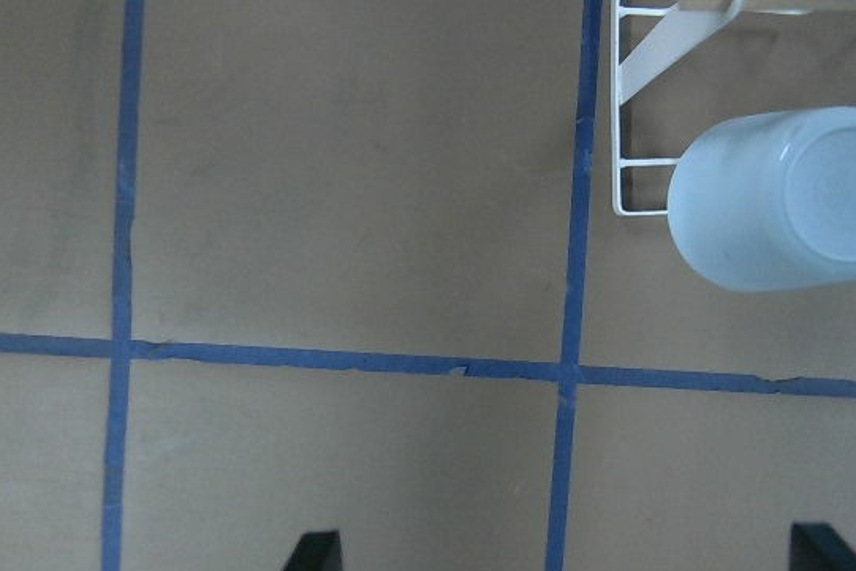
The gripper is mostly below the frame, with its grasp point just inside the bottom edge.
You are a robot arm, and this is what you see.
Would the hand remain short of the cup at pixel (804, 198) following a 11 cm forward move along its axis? no
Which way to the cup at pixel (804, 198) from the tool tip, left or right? right
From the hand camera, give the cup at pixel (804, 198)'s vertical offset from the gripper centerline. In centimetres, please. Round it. up: 8 cm
